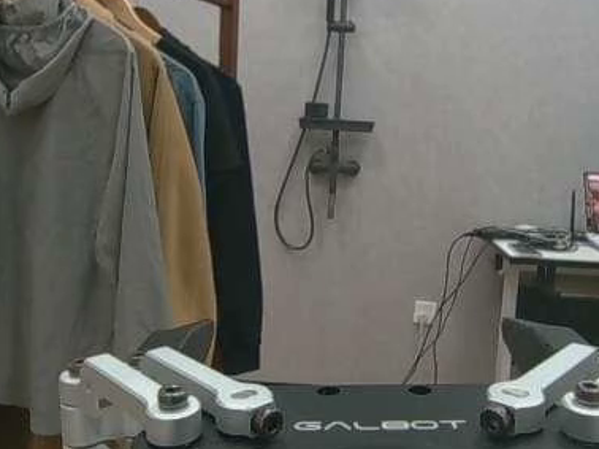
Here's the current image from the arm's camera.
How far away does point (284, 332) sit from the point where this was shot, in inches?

99.4in.

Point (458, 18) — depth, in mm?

Around 2281mm.

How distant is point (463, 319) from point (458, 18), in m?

Best guess: 1.155m.

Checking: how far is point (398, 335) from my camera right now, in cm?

Point (398, 335) sits about 249.1cm away.

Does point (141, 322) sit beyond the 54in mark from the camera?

Nope

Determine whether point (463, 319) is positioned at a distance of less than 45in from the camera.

Nope

